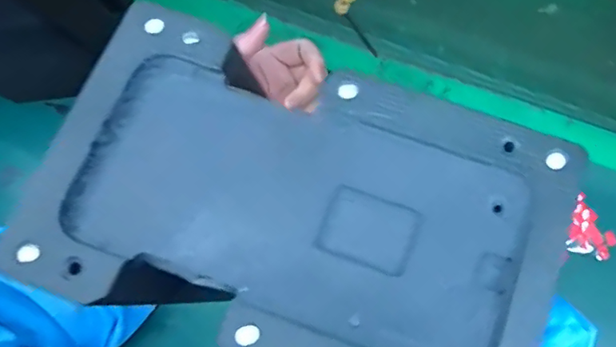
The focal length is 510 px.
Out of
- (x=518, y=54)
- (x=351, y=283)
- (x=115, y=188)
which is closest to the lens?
(x=351, y=283)

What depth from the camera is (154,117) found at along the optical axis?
21.2cm

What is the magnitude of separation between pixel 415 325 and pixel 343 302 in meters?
0.03

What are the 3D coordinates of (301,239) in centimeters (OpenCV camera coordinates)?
(-0.1, 2.4, 19.0)

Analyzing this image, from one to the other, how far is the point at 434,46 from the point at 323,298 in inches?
15.17

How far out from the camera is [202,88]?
0.21 meters

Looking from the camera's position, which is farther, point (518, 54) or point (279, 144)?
point (518, 54)

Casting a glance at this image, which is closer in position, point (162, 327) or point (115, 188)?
point (115, 188)

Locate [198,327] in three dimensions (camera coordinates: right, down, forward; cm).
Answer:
(-9.2, 13.5, 48.5)

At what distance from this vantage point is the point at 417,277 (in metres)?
0.18

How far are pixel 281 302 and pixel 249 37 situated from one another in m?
0.26

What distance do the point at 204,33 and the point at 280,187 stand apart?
0.07 m

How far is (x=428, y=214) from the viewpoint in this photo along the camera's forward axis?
18.4 cm

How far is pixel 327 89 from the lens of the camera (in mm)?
197

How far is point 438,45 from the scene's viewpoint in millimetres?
504

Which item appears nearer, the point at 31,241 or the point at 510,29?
the point at 31,241

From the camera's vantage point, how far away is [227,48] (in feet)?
0.68

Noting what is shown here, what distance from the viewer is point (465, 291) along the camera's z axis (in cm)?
17.6

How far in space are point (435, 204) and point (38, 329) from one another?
1.137 feet

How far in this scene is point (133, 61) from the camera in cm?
21.2

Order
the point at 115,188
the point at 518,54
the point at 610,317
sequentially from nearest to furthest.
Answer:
the point at 115,188 → the point at 610,317 → the point at 518,54

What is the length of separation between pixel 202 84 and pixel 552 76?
1.327 feet

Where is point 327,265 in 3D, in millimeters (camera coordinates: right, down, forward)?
(8, 33, 187)
